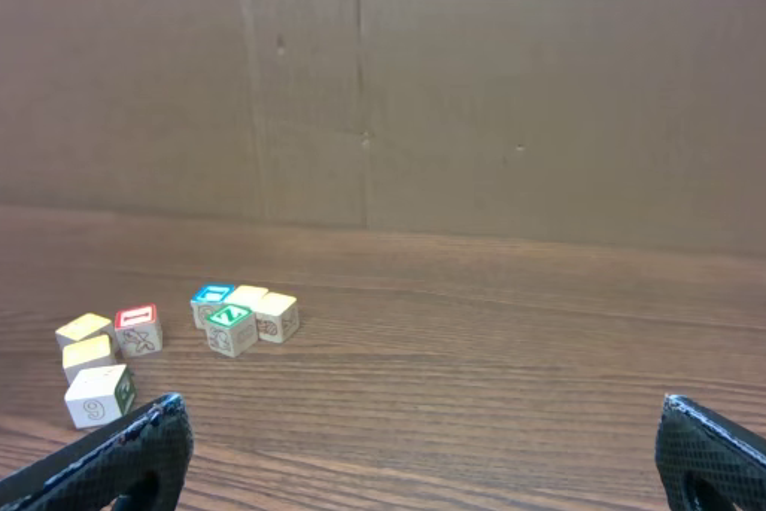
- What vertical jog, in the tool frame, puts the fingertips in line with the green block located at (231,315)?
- Down 15.2 cm.
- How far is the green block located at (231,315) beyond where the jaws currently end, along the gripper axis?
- 27.2 cm.
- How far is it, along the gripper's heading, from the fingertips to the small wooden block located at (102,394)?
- 17.9 cm.
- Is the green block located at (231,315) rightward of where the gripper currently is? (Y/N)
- N.
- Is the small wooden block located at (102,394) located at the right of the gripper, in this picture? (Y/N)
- N.
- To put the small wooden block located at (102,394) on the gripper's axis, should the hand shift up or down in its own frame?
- Down.
